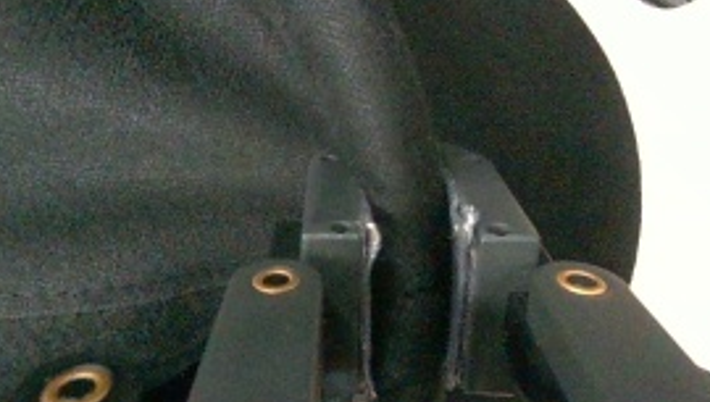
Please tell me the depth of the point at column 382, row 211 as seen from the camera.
~8.9 cm
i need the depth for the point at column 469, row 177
~9.6 cm
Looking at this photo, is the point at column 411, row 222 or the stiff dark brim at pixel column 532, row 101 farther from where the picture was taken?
the stiff dark brim at pixel column 532, row 101
